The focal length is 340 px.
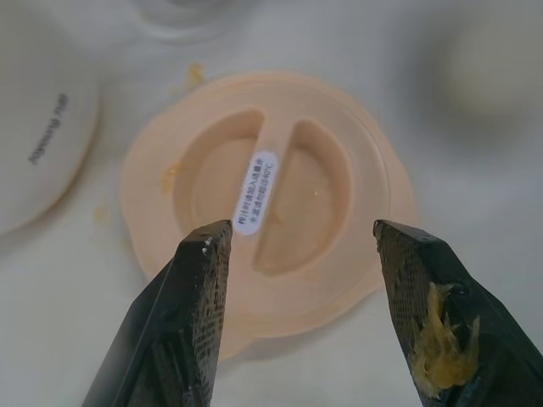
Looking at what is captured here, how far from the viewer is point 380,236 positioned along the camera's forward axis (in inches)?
4.30

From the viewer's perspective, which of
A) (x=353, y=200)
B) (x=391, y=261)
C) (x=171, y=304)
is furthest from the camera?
(x=353, y=200)

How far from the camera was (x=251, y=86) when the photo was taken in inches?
6.35

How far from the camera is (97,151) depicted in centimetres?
18.5

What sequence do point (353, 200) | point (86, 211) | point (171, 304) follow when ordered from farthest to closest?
point (86, 211) → point (353, 200) → point (171, 304)

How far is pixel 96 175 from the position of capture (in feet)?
0.59

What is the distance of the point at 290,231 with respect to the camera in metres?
0.14

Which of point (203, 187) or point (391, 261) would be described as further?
point (203, 187)

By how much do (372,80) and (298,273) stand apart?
0.377 ft

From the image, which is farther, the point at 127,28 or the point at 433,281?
the point at 127,28

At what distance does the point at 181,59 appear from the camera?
0.20 m

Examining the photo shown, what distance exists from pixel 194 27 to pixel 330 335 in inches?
7.42

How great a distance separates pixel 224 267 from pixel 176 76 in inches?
5.36

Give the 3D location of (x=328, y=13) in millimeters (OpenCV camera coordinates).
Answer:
(36, -112, 193)

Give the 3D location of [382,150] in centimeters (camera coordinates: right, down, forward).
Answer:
(5.1, -2.4, 14.8)

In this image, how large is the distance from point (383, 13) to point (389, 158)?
0.10 meters

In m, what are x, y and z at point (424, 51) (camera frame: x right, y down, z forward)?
(0.086, -0.084, 0.180)

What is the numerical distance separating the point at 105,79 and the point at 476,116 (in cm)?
20.7

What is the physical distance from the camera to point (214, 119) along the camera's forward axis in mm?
157

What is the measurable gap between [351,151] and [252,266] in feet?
0.22

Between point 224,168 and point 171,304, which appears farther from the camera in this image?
point 224,168

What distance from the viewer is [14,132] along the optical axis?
0.14 meters

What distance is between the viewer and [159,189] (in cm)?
14.8
